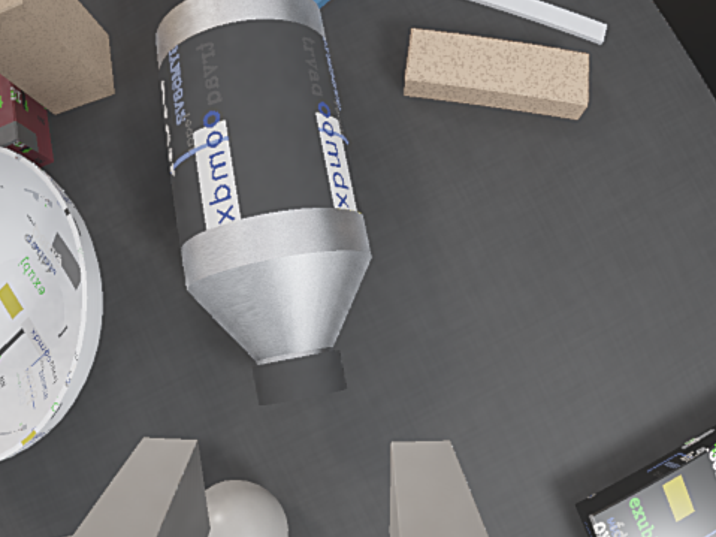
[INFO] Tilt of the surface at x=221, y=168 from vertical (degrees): 77
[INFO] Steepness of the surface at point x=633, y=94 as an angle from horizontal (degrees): 0
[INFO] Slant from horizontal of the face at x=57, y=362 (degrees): 34
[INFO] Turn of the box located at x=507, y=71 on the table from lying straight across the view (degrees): 8
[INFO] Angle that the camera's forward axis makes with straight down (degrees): 8
